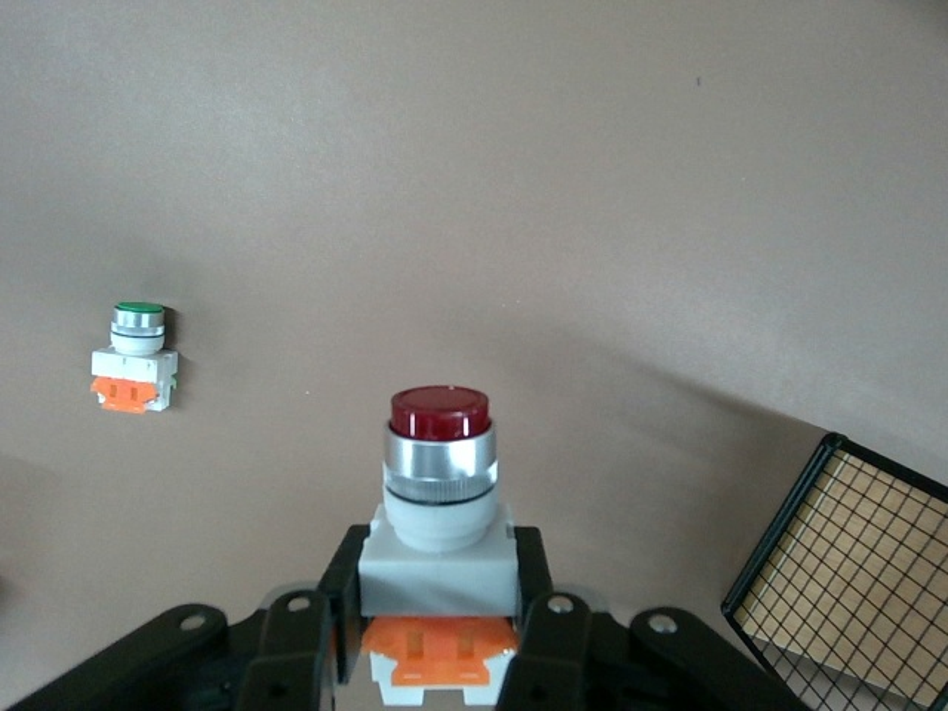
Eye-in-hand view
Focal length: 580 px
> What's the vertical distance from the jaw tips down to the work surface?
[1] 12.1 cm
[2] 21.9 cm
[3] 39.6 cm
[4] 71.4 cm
[2]
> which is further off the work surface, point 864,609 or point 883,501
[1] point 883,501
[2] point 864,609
[2]
